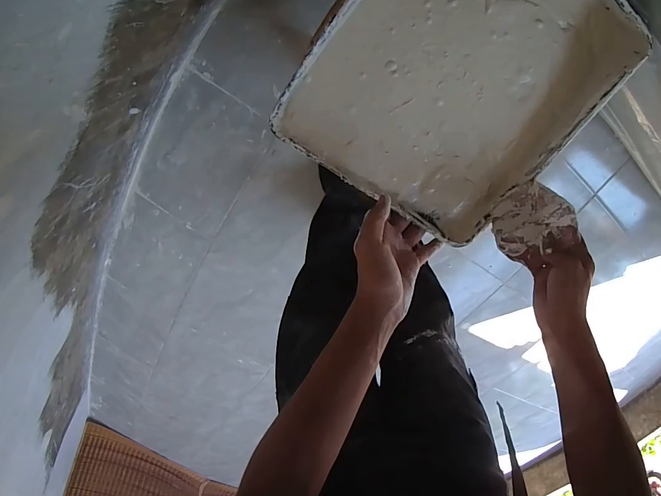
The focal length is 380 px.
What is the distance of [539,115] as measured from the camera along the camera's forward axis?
0.365m

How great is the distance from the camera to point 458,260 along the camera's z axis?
1.088m

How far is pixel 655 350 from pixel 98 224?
2254mm

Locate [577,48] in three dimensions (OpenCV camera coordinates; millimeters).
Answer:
(271, -232, 321)

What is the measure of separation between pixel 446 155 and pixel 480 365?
117.6 centimetres

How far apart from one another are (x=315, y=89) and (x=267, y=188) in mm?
650

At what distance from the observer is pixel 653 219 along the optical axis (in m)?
0.907

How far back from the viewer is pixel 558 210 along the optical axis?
1.224 ft

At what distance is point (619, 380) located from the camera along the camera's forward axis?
4.484ft

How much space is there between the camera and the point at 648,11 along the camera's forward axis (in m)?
0.220

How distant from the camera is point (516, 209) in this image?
39.8 cm

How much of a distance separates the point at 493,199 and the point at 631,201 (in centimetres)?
87.6

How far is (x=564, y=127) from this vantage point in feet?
1.207

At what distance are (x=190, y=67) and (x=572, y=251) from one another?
91.2 cm

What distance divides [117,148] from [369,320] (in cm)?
73.5

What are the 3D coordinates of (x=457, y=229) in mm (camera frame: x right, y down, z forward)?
(158, -23, 453)

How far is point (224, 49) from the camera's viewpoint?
79.8 cm

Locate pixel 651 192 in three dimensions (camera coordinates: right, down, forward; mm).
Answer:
(989, -170, 862)
